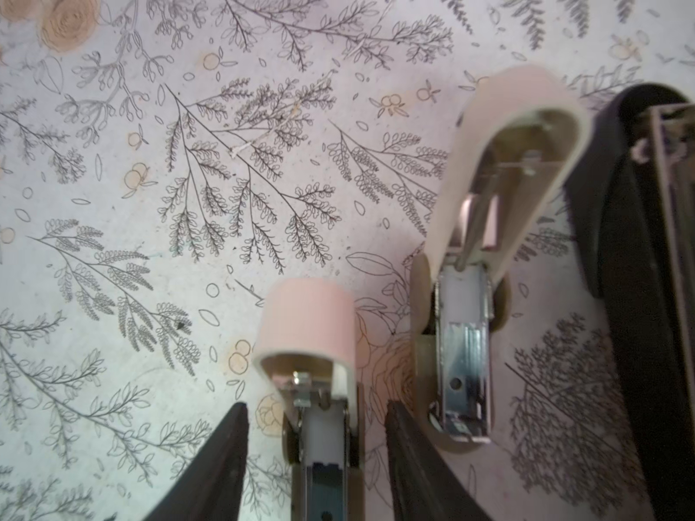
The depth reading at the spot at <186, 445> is 119 millimetres.
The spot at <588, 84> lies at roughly 136 millimetres from the camera.
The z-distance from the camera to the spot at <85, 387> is 123 millimetres.
